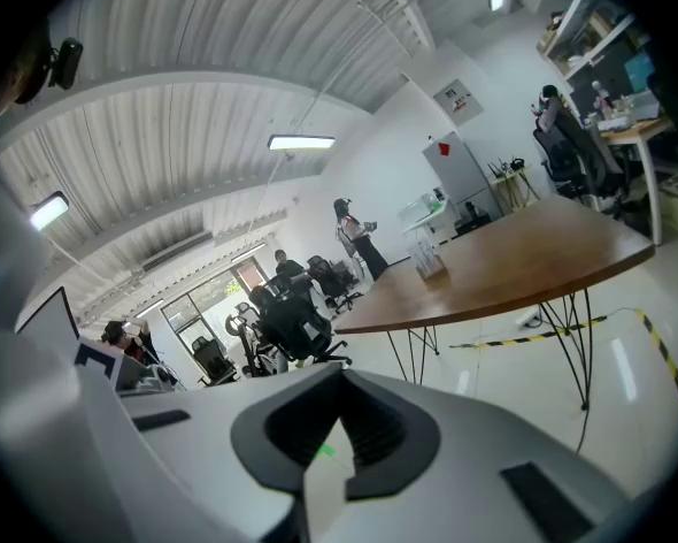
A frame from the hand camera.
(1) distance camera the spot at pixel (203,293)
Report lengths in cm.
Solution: 456.3
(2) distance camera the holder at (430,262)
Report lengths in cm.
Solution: 62.2
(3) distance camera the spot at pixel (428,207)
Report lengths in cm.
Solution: 193.9
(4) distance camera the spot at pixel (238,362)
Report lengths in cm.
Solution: 373.2
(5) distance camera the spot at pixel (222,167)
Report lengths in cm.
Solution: 202.3
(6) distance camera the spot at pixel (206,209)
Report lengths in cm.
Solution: 258.3
